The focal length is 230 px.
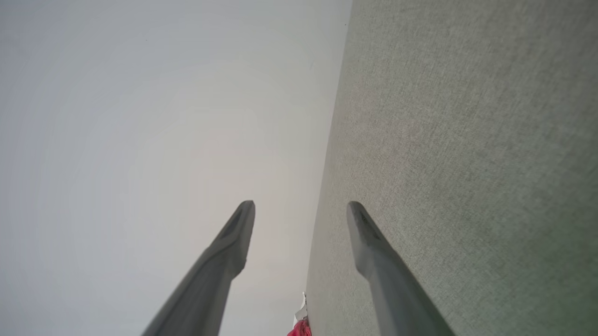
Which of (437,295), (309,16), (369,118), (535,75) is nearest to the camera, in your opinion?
(535,75)

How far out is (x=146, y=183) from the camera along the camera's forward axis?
0.616 metres

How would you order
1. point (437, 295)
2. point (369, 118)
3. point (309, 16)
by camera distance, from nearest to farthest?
point (437, 295) → point (369, 118) → point (309, 16)

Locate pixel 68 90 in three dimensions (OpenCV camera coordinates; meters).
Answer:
(-0.505, -0.169, 0.485)

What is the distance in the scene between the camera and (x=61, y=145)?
53.7cm

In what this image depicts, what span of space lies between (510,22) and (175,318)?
0.172 m

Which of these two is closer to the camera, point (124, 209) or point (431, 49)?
point (431, 49)

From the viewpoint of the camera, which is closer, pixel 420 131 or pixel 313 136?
pixel 420 131

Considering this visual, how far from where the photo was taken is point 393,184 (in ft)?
0.631

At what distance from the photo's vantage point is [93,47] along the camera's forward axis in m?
0.453

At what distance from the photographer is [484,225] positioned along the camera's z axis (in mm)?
115

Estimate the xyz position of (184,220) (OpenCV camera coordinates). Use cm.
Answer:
(-34.4, 16.1, 69.4)

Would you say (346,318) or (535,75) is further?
(346,318)

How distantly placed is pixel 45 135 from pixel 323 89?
0.671 meters

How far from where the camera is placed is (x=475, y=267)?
0.394ft

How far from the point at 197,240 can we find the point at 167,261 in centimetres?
13.8

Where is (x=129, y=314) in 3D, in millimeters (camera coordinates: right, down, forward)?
(-619, 539, 817)

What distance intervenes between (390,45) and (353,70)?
0.287ft

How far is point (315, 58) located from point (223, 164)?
35.3 cm

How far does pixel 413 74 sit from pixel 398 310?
0.529ft

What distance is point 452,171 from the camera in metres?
0.135

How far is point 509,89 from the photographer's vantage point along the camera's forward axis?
0.103 m

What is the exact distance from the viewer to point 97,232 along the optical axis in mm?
657
